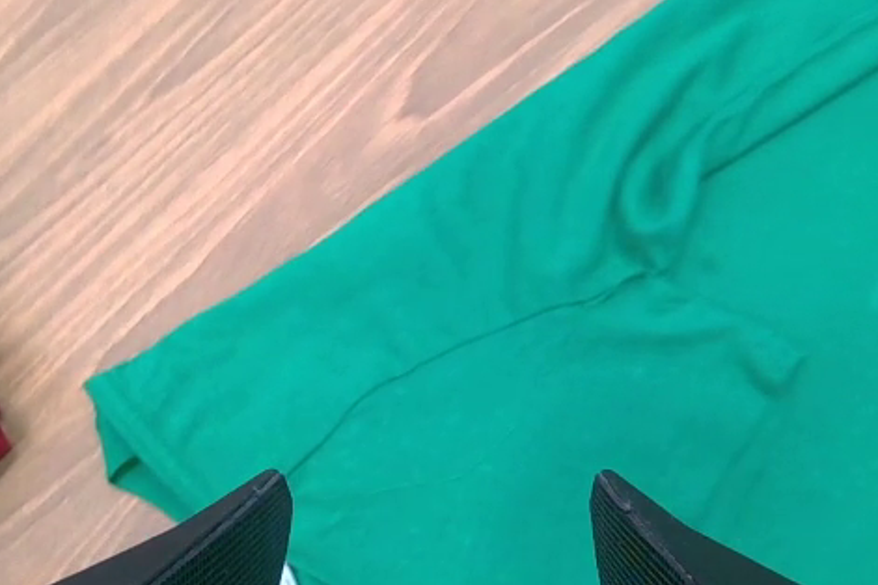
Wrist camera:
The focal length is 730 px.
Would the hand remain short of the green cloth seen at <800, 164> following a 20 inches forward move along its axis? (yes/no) No.
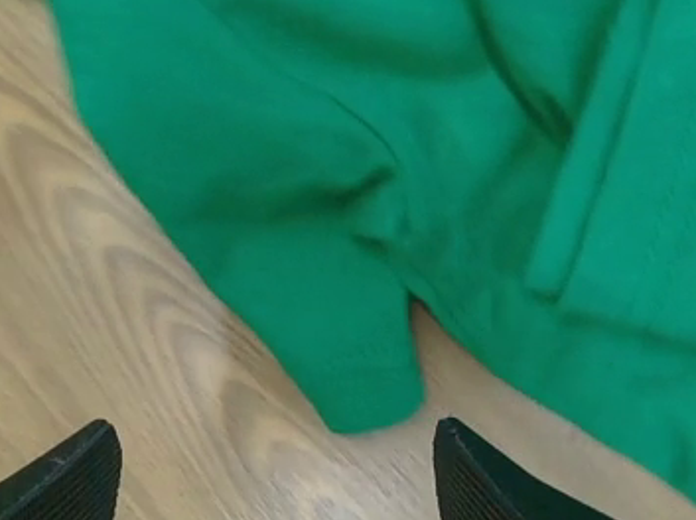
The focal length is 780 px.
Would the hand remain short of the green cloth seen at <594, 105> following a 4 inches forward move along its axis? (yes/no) No.
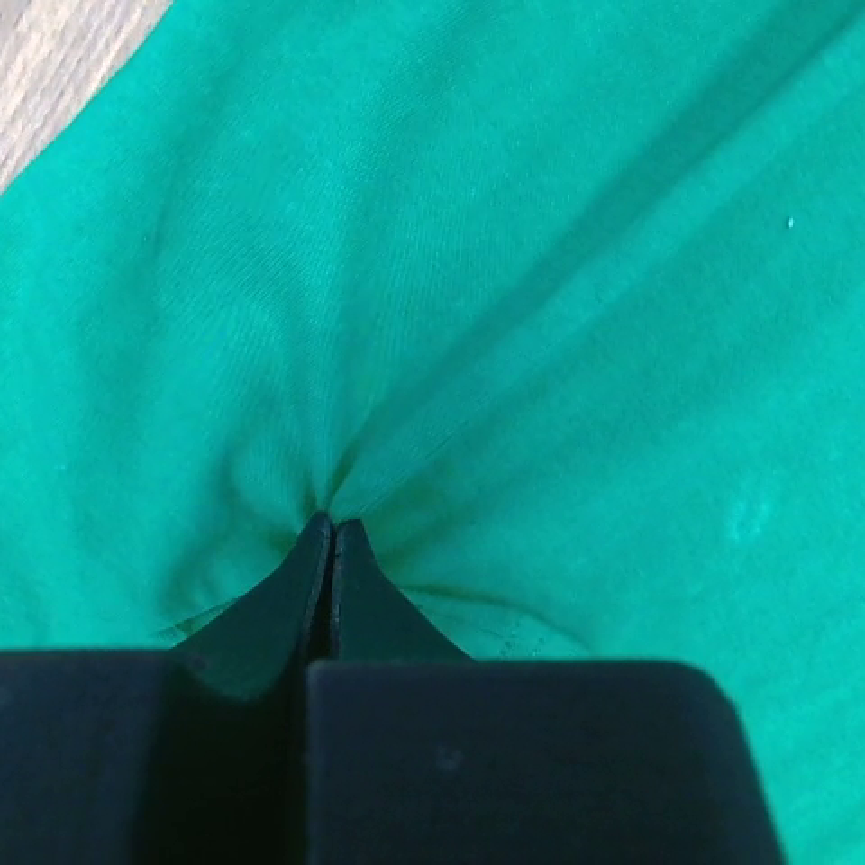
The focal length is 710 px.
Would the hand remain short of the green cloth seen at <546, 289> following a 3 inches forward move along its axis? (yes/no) No.
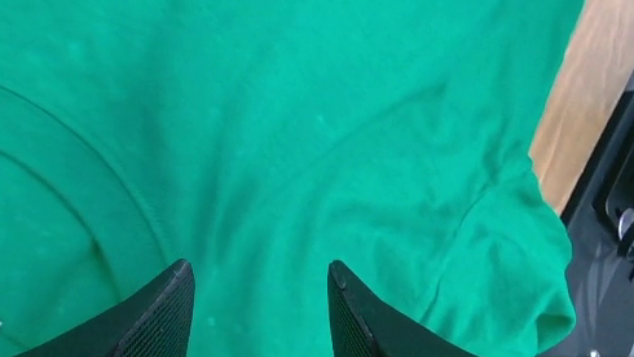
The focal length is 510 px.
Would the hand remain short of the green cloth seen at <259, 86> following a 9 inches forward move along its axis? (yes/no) No.
